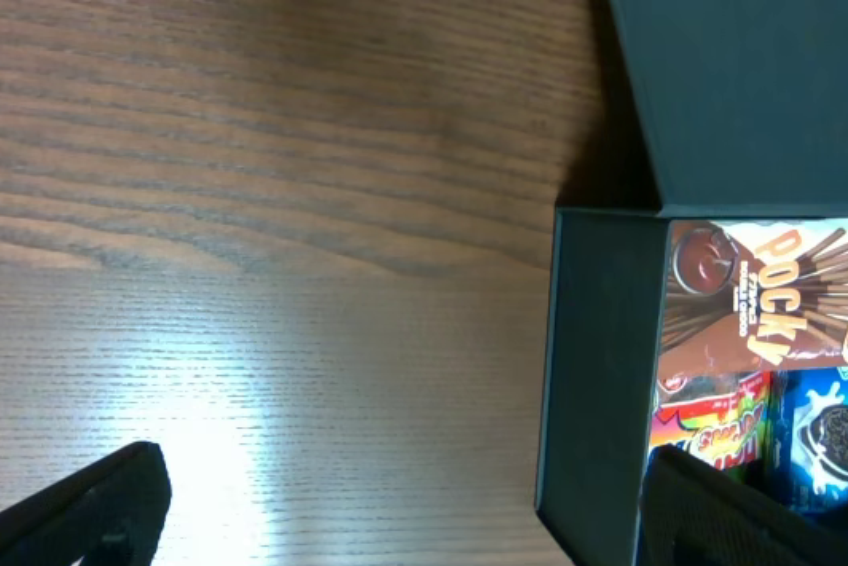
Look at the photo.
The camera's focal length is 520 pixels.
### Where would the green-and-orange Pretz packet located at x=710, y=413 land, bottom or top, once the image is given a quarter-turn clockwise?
Bottom.

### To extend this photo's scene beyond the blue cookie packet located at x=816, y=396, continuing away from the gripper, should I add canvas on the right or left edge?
Right.

